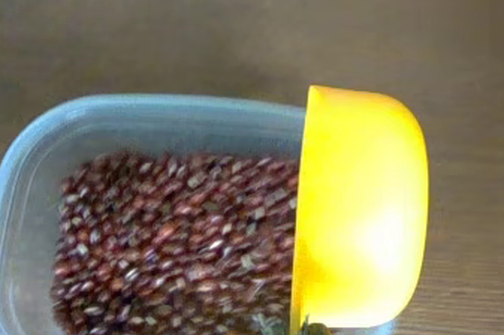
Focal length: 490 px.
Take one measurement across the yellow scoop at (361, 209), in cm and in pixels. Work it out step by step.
Actual size: about 5.6 cm
Endpoints: (354, 326), (369, 93)
Apparent size = sqrt((369 - 354)^2 + (326 - 93)^2) = 233 px
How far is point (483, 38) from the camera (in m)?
0.329
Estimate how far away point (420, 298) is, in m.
0.269
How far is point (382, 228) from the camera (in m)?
0.105
